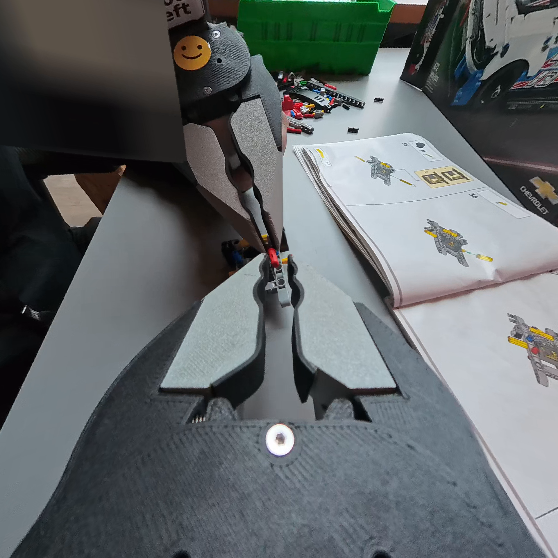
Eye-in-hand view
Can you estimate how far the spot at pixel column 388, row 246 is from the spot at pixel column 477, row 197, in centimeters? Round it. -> 15 cm.
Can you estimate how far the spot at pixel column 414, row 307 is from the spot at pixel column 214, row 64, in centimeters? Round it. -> 23 cm.
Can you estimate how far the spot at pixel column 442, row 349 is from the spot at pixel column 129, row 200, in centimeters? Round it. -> 34 cm.
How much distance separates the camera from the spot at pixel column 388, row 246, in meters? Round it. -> 0.21 m.
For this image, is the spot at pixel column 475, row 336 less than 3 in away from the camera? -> No.
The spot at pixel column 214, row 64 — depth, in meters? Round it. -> 0.16 m.
